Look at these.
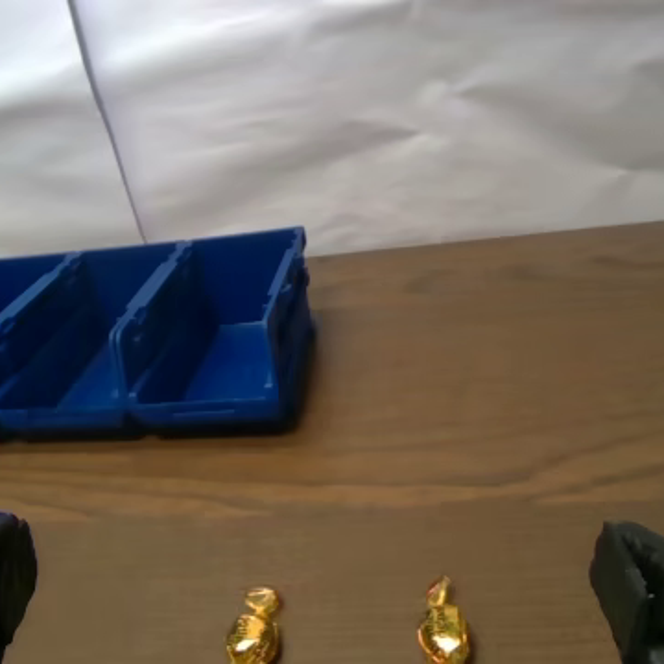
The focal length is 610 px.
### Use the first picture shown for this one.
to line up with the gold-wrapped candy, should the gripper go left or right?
Right

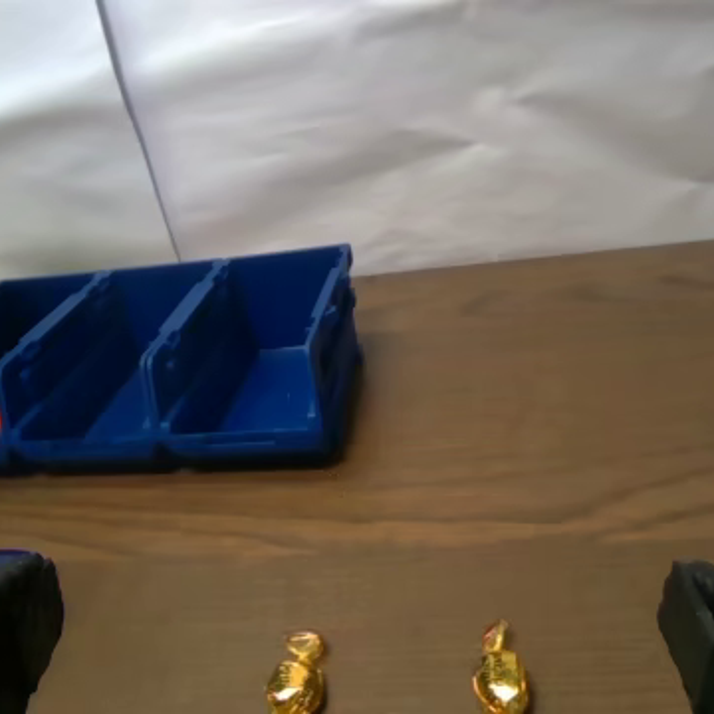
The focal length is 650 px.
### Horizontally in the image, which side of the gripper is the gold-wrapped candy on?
Right

